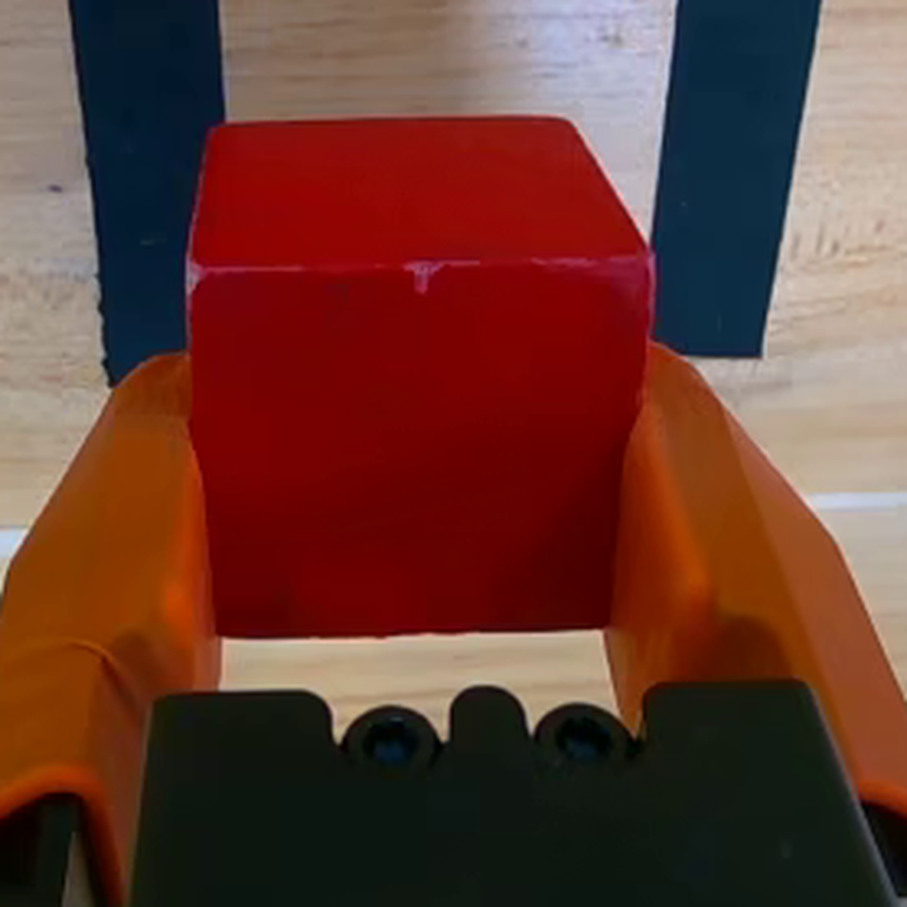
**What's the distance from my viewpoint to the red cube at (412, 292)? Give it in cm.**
Roughly 10.6 centimetres.

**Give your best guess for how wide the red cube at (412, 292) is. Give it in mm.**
Around 38 millimetres, I'd say.

